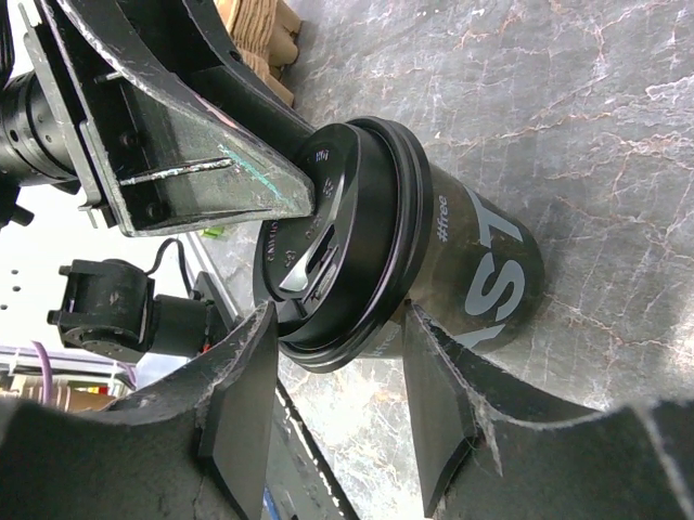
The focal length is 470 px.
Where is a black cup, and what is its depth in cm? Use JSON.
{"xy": [402, 238], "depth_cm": 13.2}
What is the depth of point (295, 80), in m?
0.494
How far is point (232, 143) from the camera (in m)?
0.171
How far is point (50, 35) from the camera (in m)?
0.177
